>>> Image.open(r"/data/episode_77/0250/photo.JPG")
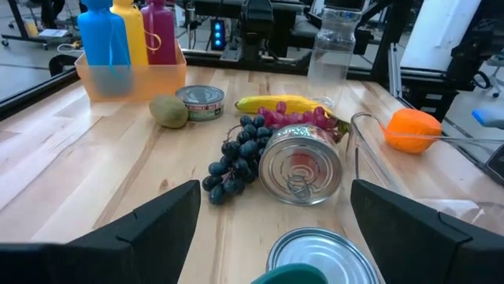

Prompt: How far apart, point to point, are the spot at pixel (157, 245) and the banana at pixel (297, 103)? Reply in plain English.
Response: Around 41.2 centimeters.

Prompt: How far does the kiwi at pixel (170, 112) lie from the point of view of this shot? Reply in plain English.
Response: 38.0 centimeters, roughly.

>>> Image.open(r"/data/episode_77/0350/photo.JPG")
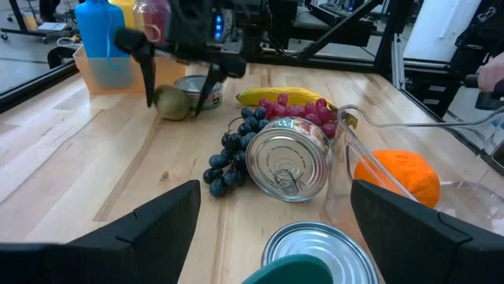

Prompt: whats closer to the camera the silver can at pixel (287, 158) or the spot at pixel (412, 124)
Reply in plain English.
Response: The silver can at pixel (287, 158), by the look of it.

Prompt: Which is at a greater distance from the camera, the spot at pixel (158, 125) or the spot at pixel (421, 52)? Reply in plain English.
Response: My answer is the spot at pixel (421, 52).

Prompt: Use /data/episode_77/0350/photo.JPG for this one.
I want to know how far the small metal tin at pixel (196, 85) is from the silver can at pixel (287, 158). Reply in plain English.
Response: Estimated: 25.9 centimeters.

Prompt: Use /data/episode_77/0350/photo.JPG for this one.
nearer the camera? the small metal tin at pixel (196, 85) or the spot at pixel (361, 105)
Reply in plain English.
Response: The small metal tin at pixel (196, 85) is closer to the camera.

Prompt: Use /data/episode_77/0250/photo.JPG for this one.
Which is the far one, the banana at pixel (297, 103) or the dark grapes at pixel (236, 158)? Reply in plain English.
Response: The farther one is the banana.

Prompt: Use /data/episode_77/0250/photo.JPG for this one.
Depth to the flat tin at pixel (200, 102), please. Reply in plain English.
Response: Approximately 41.3 centimeters.

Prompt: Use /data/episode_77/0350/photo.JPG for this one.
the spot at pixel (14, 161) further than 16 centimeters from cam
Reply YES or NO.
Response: YES

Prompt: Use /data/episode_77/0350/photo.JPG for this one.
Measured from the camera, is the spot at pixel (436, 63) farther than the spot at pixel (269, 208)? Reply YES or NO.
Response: YES

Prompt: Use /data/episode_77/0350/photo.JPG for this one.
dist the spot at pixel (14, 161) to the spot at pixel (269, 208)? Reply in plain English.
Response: The distance is about 30.4 centimeters.

